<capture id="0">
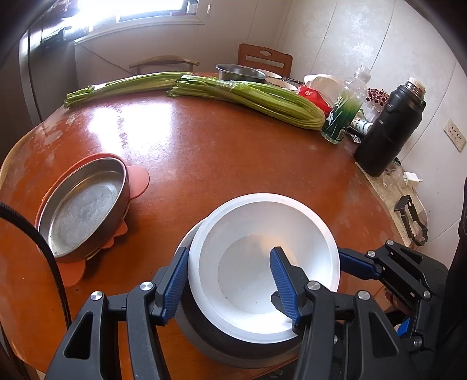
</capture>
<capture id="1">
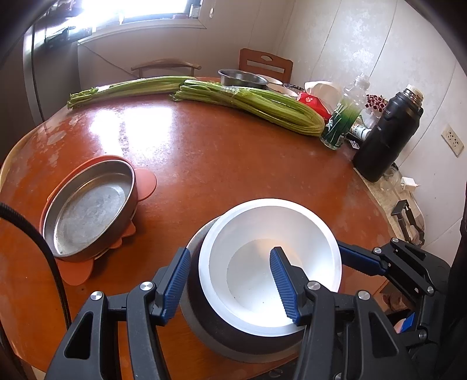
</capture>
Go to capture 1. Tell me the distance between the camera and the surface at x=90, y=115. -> The surface at x=90, y=115 sits about 31.1 centimetres away.
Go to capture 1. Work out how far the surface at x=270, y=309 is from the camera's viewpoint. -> Roughly 13.2 centimetres from the viewpoint.
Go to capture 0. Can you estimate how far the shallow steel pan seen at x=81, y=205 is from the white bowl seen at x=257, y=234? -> roughly 20.1 centimetres
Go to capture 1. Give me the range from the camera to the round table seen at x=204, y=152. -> 29.1 centimetres or so.
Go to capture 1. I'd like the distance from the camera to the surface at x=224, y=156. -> 29.4 centimetres.
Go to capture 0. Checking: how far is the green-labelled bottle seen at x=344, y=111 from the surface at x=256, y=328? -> 45.7 centimetres
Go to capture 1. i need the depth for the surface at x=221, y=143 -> About 31.6 centimetres.
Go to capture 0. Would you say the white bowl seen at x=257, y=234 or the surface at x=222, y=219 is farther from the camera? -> The white bowl seen at x=257, y=234 lies farther out.
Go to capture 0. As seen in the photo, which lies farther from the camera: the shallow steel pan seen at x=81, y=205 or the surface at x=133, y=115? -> The surface at x=133, y=115 is the more distant one.
